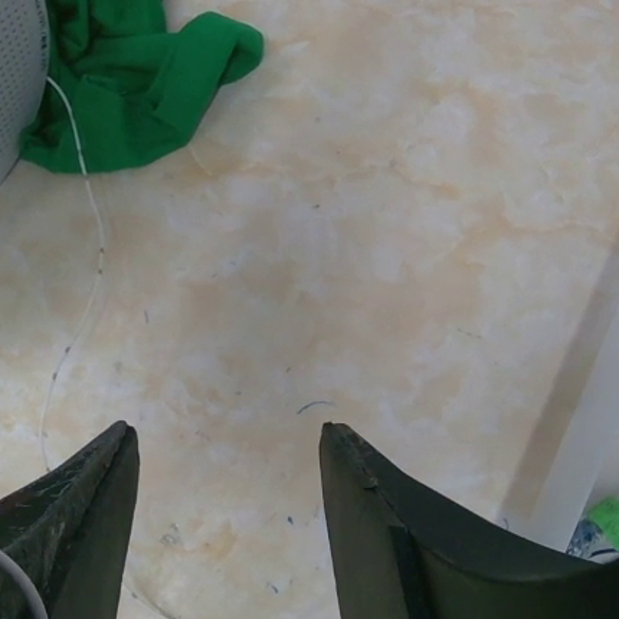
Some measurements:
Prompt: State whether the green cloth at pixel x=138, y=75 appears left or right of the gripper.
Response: left

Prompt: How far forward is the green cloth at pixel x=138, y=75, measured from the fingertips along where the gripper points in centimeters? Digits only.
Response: 26.3

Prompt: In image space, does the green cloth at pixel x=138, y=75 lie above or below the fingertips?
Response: above

